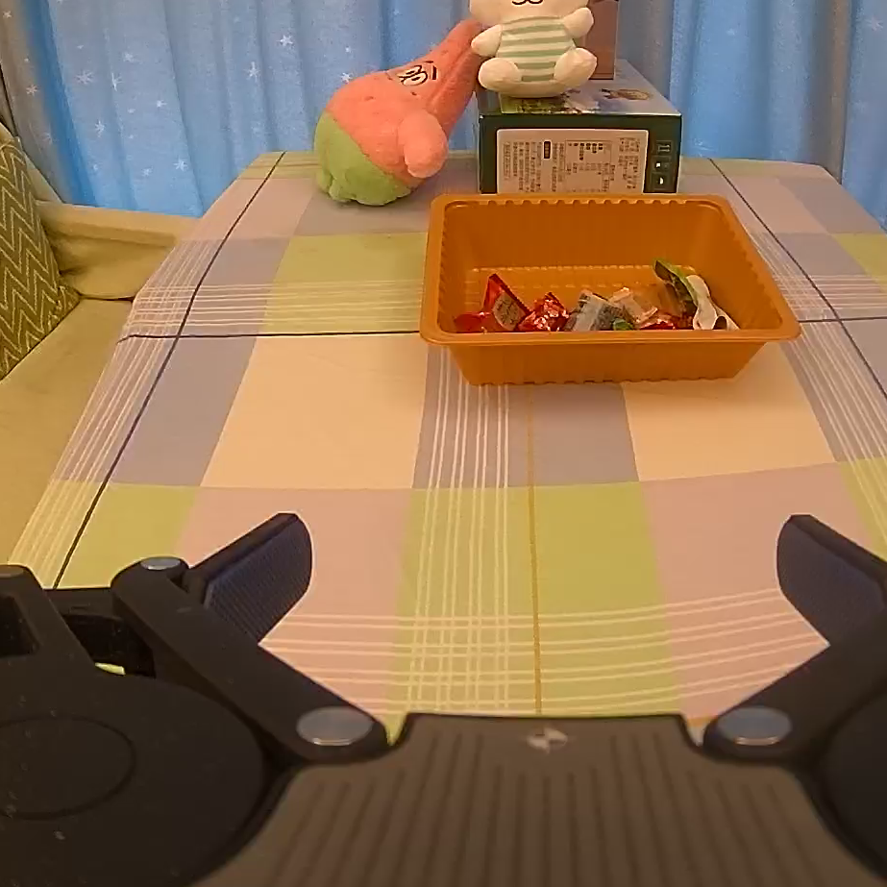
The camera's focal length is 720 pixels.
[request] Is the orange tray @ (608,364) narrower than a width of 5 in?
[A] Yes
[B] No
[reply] B
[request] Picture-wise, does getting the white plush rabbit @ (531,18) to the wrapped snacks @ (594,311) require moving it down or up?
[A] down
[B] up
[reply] A
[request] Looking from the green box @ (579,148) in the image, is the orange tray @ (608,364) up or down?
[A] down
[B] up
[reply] A
